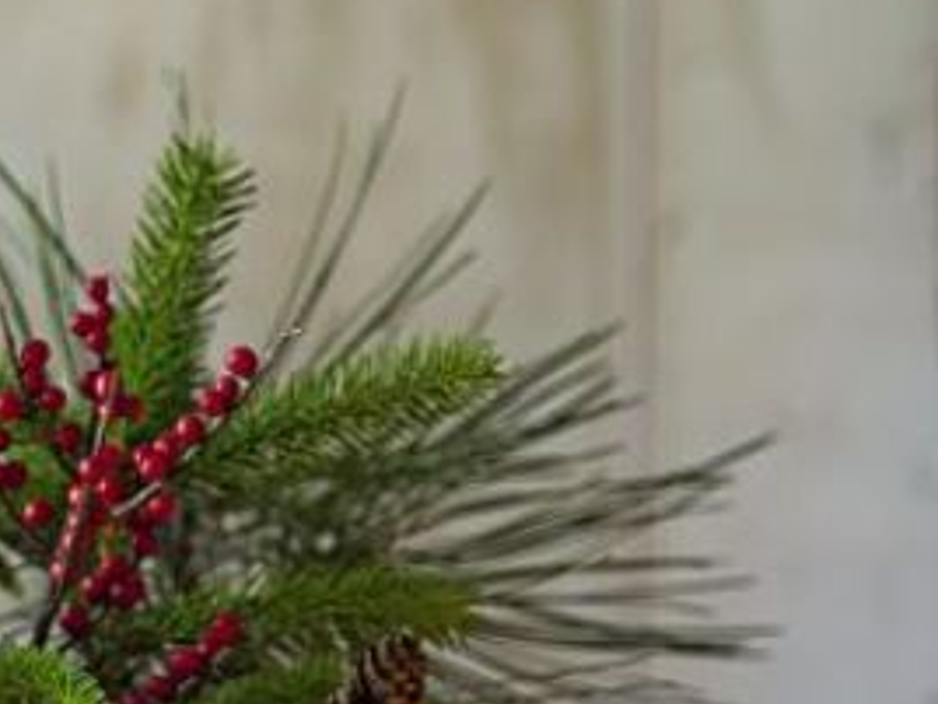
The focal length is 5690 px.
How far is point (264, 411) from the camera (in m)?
1.824
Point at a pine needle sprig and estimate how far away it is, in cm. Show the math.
Position in the image: (180, 271)
Endpoints: (148, 425), (208, 134)
Size in pixels = sqrt((208 - 148)^2 + (425 - 134)^2) = 297 px
Real size: about 9.7 cm
Depth = focal length * real size / size in pixels = 5690 * 9.7 / 297 = 185.8 cm
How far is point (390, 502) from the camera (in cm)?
204.2
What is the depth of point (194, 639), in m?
1.824
